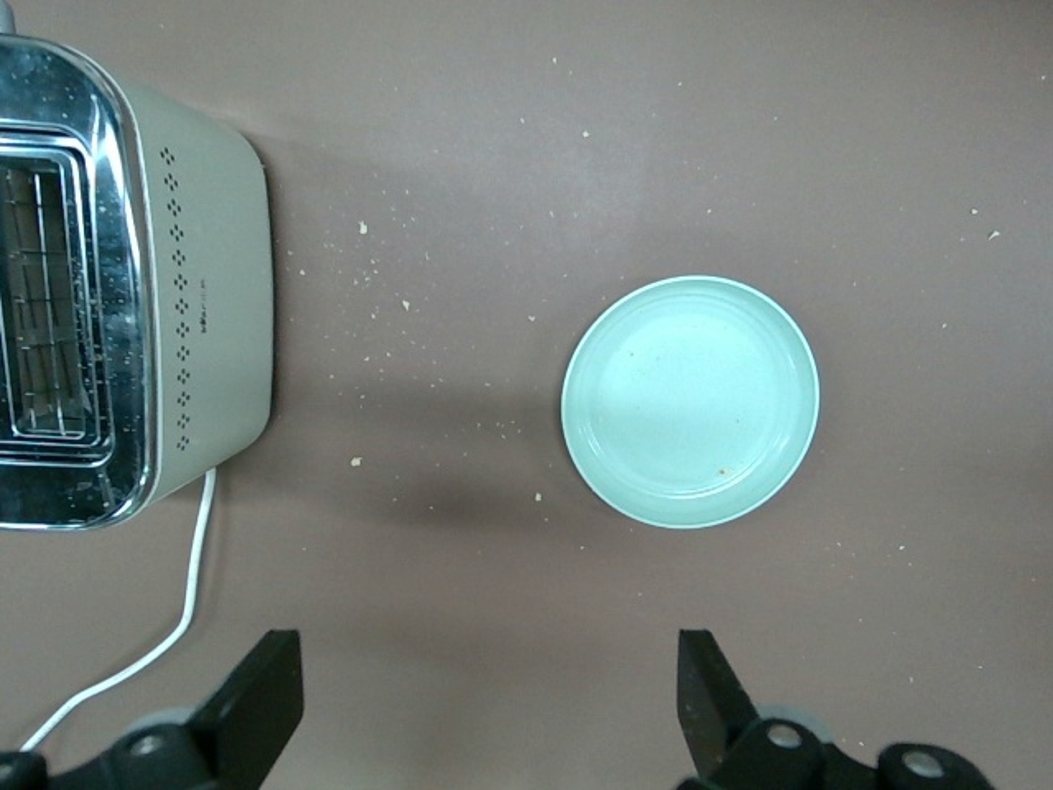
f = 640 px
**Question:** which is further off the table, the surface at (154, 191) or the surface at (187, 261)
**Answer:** the surface at (154, 191)

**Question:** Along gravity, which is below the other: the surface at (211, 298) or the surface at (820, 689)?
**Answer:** the surface at (820, 689)

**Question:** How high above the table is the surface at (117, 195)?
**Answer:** approx. 183 millimetres

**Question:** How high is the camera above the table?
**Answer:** approx. 504 millimetres

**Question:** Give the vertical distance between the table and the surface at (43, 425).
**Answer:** approx. 175 millimetres

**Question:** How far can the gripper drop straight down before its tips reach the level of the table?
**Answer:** approx. 356 millimetres

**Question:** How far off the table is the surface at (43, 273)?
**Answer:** approx. 150 millimetres

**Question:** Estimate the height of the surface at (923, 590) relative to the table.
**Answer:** approx. 0 millimetres

